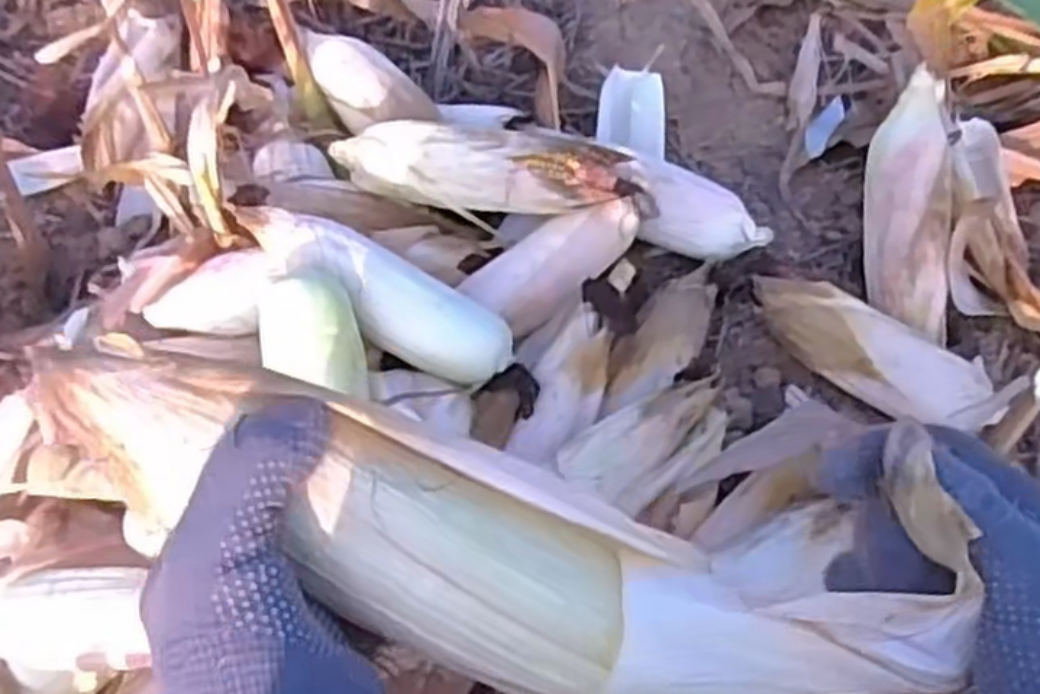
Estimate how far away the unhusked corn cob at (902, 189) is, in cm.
87.6
